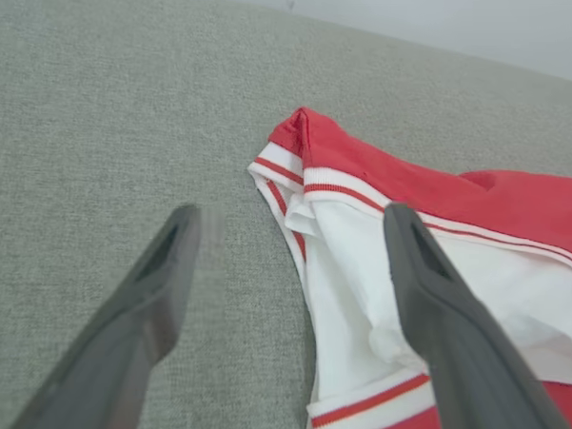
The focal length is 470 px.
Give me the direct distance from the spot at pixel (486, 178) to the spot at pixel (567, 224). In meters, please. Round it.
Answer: I get 0.05 meters.
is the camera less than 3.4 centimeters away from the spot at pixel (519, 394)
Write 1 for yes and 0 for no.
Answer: 0
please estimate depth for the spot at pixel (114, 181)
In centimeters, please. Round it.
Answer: Roughly 20 centimeters from the viewpoint.
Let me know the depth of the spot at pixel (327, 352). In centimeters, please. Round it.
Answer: About 18 centimeters.
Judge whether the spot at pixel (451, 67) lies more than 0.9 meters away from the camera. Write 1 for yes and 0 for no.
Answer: 0
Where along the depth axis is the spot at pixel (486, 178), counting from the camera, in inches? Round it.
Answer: I'd say 11 inches.
